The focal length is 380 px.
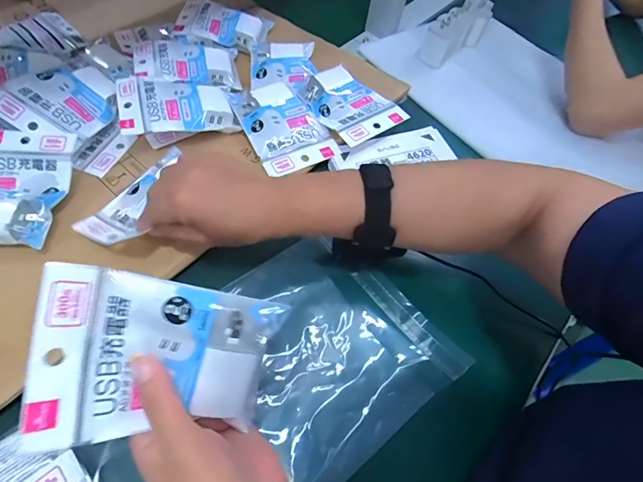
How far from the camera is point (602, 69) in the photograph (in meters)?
0.512

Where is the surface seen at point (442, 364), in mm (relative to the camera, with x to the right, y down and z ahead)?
(108, 111, 345)

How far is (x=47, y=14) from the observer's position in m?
0.538

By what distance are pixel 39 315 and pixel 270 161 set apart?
29.2 centimetres

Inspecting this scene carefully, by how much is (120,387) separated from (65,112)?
34.0 cm

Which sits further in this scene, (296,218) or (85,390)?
(296,218)

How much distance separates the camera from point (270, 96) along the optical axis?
0.464m

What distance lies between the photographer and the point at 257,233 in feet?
1.023

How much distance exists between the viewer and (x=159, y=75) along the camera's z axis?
459 millimetres

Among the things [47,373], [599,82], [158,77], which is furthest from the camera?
[599,82]

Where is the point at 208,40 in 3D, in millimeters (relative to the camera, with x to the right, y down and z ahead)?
(-163, -288, 535)

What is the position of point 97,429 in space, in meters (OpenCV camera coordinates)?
(-0.125, 0.105, 0.204)

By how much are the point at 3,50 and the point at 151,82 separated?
0.659ft

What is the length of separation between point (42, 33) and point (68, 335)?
515 millimetres

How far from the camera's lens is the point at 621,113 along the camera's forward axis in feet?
1.619

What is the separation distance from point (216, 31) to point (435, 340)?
0.506 m

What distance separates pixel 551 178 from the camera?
0.976ft

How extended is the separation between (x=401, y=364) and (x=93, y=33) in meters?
0.851

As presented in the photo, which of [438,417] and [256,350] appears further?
[438,417]

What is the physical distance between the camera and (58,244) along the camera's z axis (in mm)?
357

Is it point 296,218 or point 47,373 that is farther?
point 296,218

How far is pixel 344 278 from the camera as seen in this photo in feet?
1.264

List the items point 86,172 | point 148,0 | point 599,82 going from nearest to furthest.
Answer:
point 86,172, point 599,82, point 148,0
